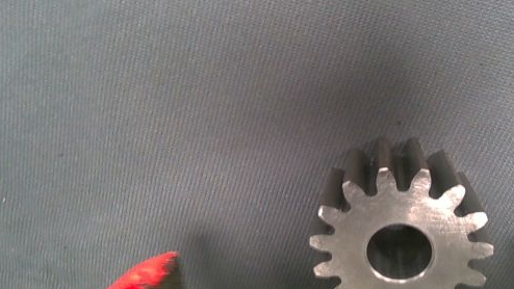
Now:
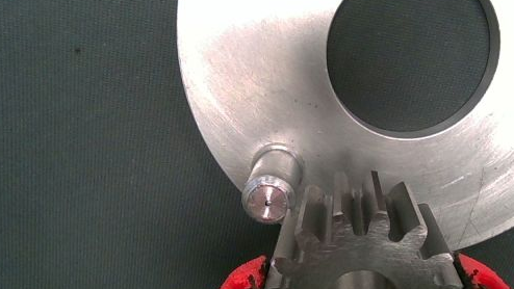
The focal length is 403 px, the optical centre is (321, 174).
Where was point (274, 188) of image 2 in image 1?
moved
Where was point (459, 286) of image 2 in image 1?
on the gripper
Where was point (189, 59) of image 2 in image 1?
out of view
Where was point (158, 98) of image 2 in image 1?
out of view
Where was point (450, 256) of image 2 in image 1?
on the gripper
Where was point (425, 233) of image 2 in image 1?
on the gripper
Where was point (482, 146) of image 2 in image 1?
out of view
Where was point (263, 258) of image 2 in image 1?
on the gripper
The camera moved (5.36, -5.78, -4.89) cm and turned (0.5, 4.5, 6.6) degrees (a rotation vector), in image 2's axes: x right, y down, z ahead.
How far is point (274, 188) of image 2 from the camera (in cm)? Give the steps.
In image 1: it moved, so can't triangulate
Depth by eye ≈ 10.1 cm
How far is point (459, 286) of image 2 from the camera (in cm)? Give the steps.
In image 1: it moves with the camera, so can't triangulate
Depth by eye ≈ 8.0 cm
